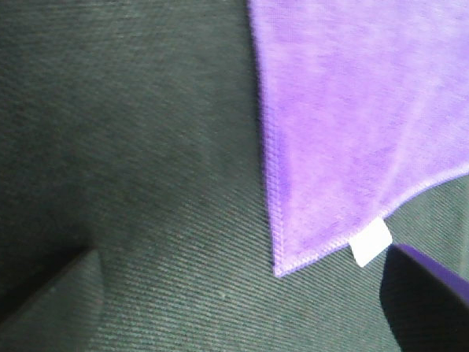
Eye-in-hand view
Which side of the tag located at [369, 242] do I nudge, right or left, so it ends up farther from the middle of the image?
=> left
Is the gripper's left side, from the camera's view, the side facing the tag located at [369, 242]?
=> no
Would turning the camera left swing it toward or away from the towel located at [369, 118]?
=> away from
